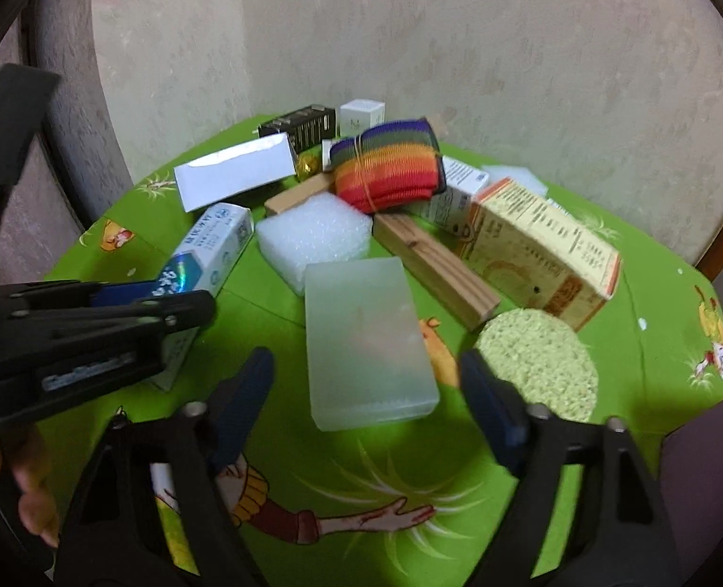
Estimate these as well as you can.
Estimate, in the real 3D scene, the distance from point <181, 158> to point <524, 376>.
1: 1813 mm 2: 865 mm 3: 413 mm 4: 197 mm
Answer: 3: 413 mm
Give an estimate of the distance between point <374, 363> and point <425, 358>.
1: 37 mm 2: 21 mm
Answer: 2: 21 mm
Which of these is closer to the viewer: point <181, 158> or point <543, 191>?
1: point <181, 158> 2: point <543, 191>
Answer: 2: point <543, 191>
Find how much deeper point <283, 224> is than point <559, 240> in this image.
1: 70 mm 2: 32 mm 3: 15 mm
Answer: 2: 32 mm
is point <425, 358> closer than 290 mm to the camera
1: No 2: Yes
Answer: 2: Yes
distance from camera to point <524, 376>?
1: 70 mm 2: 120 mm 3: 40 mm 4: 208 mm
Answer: 2: 120 mm
